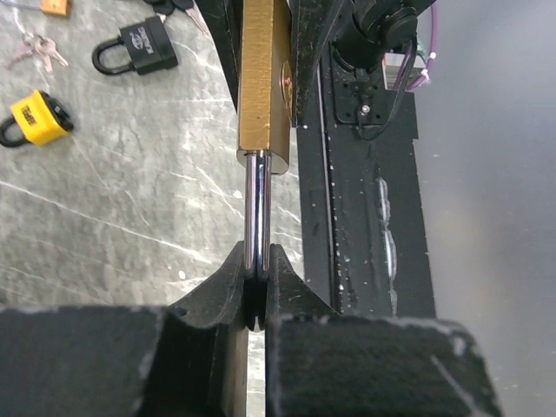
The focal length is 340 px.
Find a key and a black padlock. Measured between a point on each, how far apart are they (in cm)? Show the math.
Key: at (45, 47), depth ≈ 37.8 cm
Black padlock: at (145, 39), depth ≈ 37.4 cm
Difference in the image plane ≈ 11.5 cm
Depth difference = 37.8 − 37.4 = 0.4 cm
Distance = √(difference in the image plane² + depth difference²) = √(11.5² + 0.4²) = 11.5 cm
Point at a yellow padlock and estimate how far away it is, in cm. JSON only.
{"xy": [43, 121], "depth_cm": 33.7}
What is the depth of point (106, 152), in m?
0.371
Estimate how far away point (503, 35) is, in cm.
49.9
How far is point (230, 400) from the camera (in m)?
0.069
